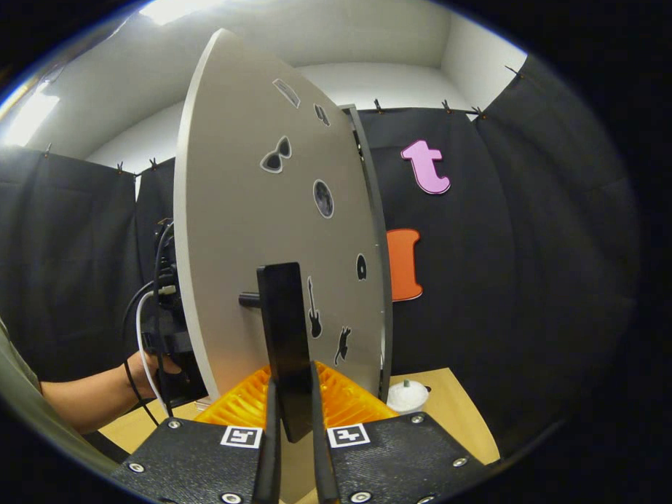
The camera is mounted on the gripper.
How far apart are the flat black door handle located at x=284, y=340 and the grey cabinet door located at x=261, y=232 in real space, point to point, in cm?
~7.9 cm
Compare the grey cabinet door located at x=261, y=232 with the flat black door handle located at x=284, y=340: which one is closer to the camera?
The nearer one is the flat black door handle.
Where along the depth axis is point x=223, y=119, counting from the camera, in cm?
Close to 12.3 cm.
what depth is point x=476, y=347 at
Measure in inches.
Approximately 28.8 in.
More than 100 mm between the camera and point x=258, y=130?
Yep
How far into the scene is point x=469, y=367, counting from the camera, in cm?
Approximately 72.6 cm.
